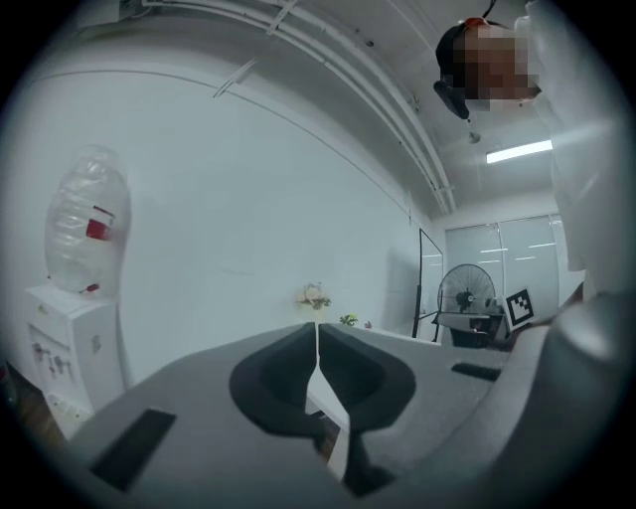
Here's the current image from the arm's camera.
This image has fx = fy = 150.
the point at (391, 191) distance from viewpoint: 6 ft
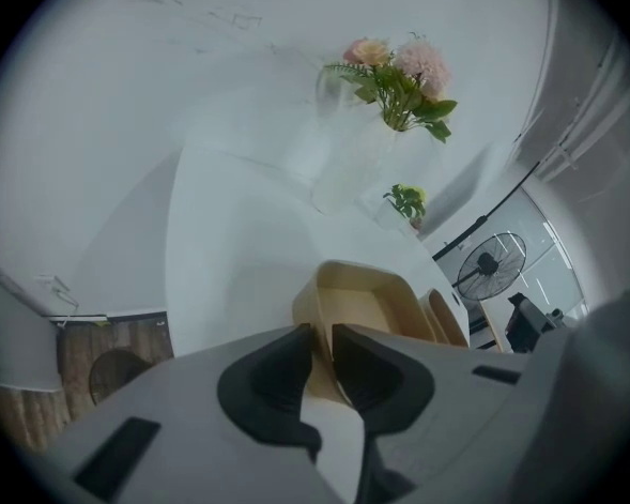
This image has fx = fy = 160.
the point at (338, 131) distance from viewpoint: 1 ft
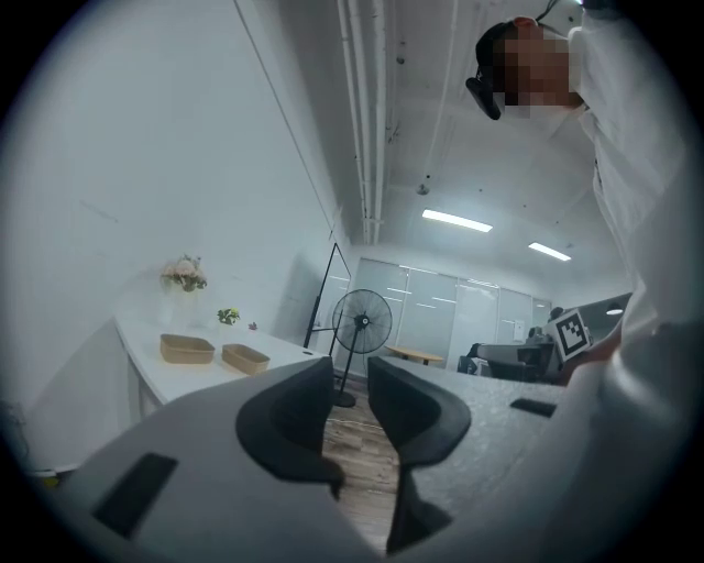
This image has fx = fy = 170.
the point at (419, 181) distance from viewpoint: 10 ft
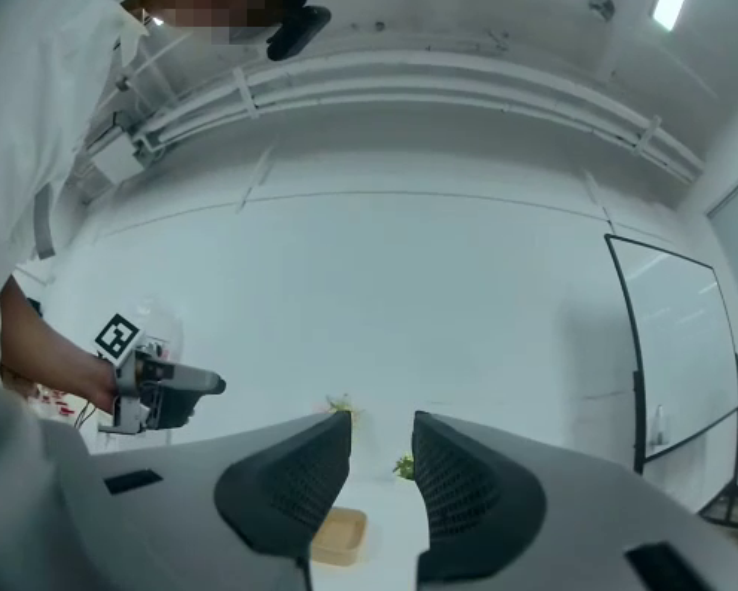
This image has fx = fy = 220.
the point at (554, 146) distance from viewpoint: 5 ft
